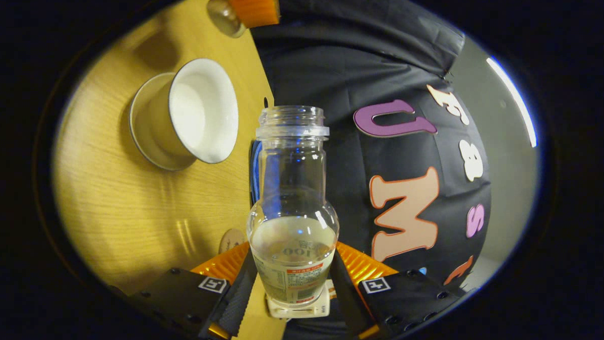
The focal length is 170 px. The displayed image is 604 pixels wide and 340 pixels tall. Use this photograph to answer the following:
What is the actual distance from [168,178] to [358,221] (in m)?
0.55

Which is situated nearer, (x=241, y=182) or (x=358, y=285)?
(x=358, y=285)

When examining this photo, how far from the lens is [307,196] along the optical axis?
93mm

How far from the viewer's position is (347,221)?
0.52 meters

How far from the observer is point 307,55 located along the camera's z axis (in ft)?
2.03

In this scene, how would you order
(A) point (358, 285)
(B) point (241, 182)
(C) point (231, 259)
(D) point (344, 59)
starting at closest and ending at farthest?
(A) point (358, 285) → (C) point (231, 259) → (B) point (241, 182) → (D) point (344, 59)

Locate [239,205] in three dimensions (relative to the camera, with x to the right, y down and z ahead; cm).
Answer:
(-12.0, 7.7, 28.6)

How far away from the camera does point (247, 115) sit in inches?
15.29

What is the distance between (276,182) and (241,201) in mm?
241

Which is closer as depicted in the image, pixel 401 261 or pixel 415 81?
pixel 401 261

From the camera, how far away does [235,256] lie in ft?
0.33

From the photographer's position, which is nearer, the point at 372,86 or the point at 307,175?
the point at 307,175

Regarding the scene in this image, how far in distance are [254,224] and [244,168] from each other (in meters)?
0.27

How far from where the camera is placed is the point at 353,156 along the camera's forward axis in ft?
1.93

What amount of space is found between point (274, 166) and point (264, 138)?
0.02 meters

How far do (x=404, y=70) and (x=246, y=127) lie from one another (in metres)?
1.01

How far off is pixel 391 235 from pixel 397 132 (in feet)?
1.51

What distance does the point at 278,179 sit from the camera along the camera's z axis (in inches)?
3.54

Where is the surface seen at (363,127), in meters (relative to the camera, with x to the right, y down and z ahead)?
(0.250, -0.196, 0.605)

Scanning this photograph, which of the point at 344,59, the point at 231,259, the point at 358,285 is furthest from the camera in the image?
the point at 344,59

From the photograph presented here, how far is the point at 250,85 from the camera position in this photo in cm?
41.6

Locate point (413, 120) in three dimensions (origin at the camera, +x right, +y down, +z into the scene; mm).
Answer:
(503, -251, 571)

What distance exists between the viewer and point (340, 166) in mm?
584
